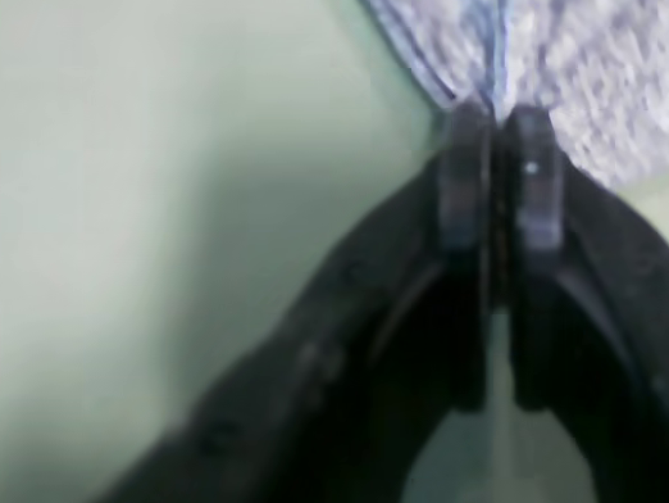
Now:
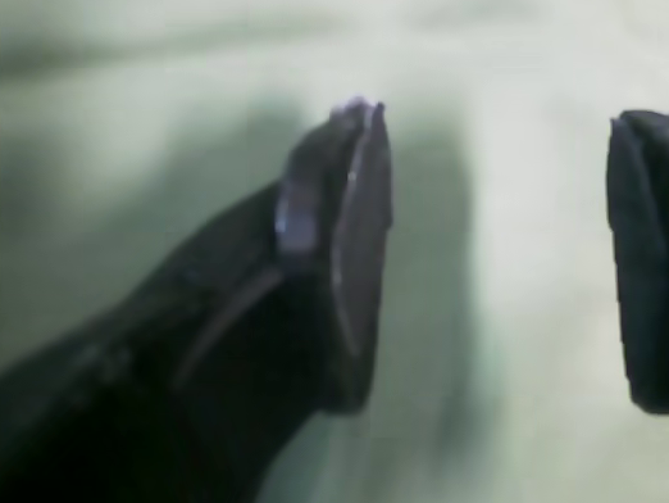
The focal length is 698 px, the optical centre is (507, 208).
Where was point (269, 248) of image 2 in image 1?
on the gripper
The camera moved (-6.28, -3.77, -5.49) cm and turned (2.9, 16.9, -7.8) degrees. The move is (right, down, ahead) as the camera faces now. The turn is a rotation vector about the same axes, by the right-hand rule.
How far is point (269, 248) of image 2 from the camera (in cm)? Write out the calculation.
Same point in image 1: it moves with the camera, so can't triangulate
Estimated depth ≈ 8.1 cm
